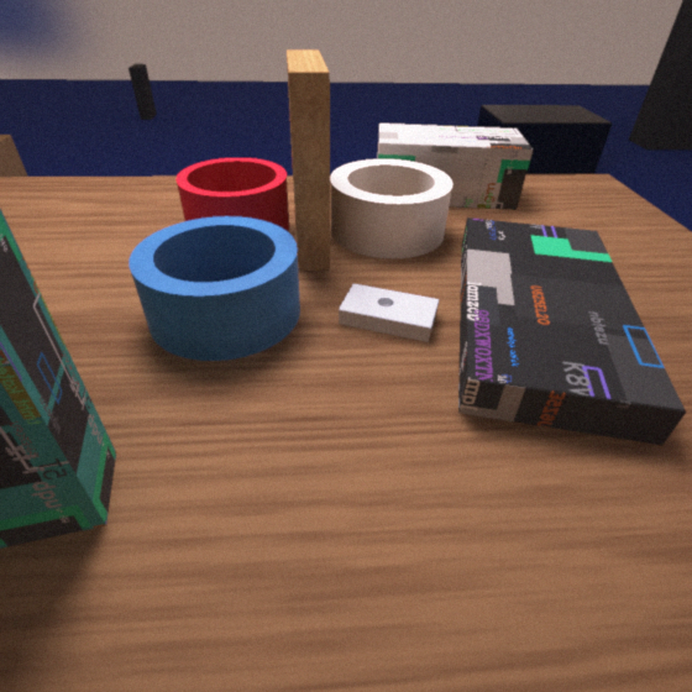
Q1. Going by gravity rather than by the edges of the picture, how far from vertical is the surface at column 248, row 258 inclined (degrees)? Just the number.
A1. 0

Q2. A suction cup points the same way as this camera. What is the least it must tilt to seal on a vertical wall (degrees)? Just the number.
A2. 40

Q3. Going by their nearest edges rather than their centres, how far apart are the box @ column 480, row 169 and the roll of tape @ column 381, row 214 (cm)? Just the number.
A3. 0.9

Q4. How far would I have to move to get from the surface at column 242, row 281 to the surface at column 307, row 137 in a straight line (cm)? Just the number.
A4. 11.3

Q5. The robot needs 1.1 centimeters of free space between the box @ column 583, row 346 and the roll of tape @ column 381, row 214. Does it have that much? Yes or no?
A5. Yes

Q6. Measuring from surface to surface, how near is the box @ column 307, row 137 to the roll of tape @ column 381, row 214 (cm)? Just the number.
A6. 0.7

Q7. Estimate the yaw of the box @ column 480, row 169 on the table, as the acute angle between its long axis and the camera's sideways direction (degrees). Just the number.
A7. 4

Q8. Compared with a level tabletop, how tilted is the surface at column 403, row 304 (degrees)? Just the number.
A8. 0

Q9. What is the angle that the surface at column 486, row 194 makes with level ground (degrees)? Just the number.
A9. 90

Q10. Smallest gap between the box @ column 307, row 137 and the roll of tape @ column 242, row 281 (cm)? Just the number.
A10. 2.2

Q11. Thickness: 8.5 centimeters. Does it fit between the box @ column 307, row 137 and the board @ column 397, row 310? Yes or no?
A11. No

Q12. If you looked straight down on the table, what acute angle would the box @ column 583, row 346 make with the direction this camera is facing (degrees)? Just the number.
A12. 10

